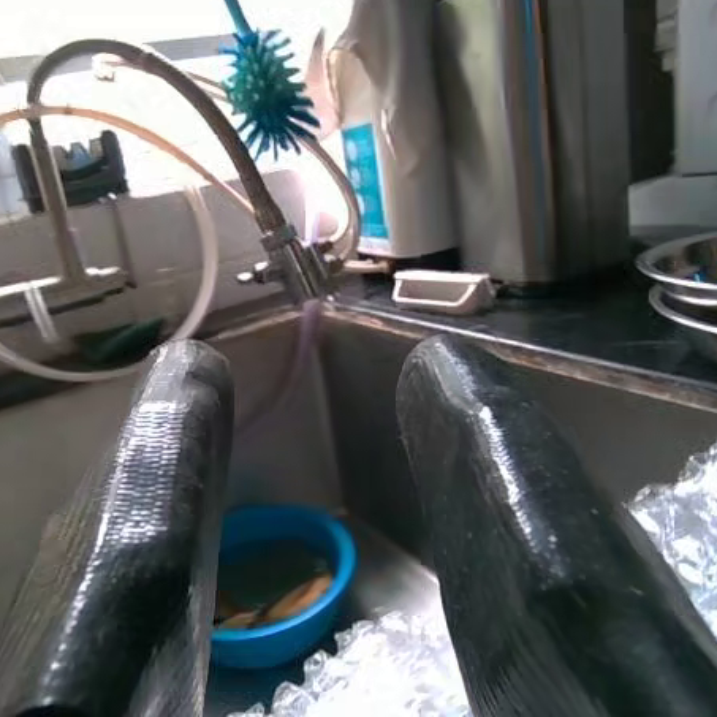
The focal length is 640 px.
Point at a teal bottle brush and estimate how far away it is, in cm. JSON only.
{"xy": [263, 87], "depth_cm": 43.4}
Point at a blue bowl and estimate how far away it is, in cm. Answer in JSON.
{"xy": [274, 644], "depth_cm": 46.5}
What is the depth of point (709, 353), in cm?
29.2
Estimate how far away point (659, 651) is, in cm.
6.5
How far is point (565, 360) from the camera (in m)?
0.36
